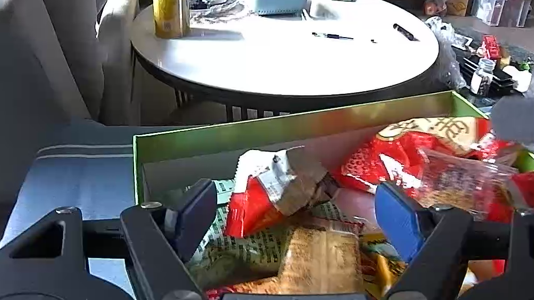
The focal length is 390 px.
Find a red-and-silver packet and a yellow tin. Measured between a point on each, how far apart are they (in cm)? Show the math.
Red-and-silver packet: pixel (278, 186), depth ~ 19.4 cm
Yellow tin: pixel (171, 8), depth ~ 75.4 cm
Offset across the image ~ 33.5 cm
Depth offset = 75.4 - 19.4 = 56.0 cm
Distance = sqrt(offset across the image**2 + depth offset**2) = sqrt(33.5**2 + 56.0**2) = 65.3 cm
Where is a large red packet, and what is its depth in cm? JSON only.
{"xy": [402, 160], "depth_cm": 24.8}
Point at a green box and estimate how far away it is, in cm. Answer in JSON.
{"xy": [294, 121], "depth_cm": 27.4}
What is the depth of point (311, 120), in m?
0.28
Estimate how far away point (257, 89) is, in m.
0.62
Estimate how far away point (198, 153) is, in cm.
25.5
